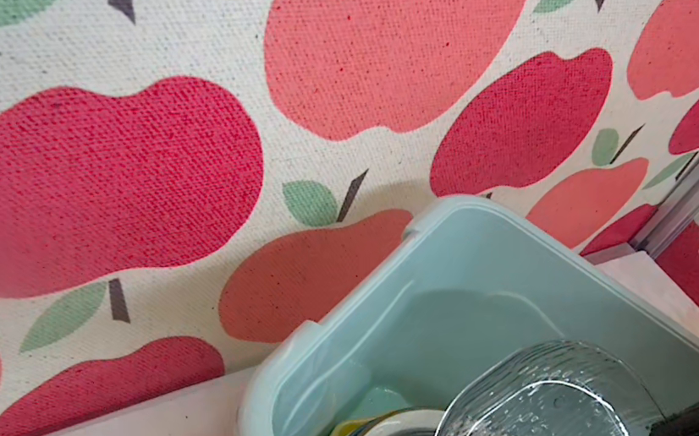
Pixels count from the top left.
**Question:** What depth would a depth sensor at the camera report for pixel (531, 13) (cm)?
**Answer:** About 40.8 cm

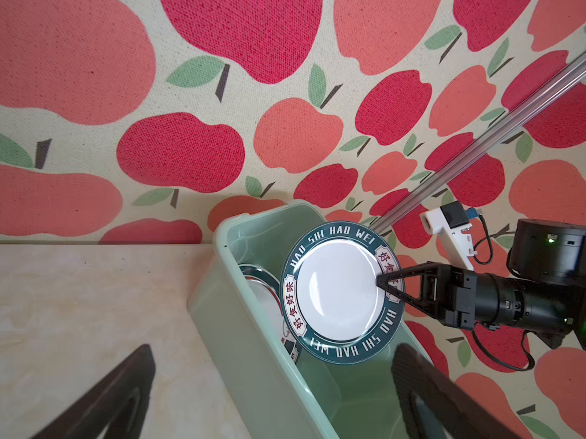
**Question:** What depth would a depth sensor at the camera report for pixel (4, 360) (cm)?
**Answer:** About 25.6 cm

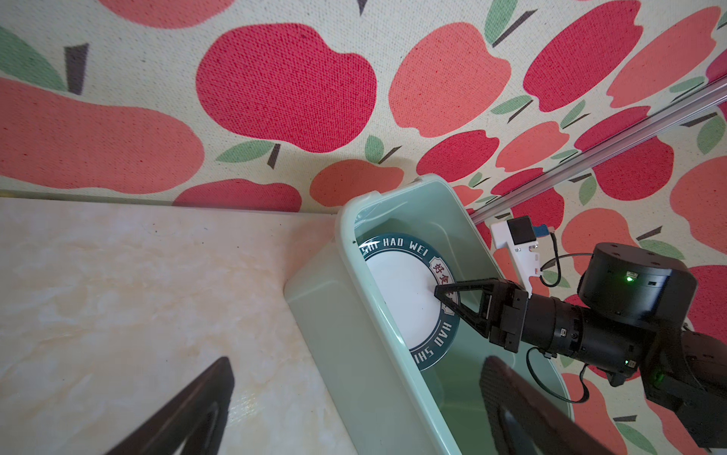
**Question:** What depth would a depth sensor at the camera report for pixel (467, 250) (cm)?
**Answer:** About 40.4 cm

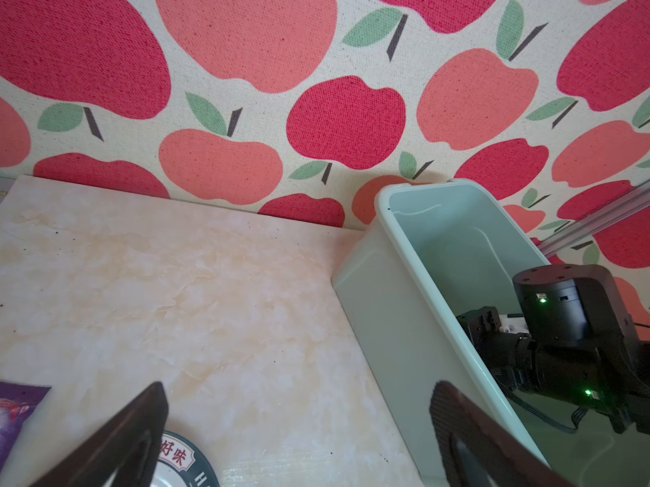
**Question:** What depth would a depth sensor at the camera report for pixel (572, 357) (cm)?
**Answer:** About 26.4 cm

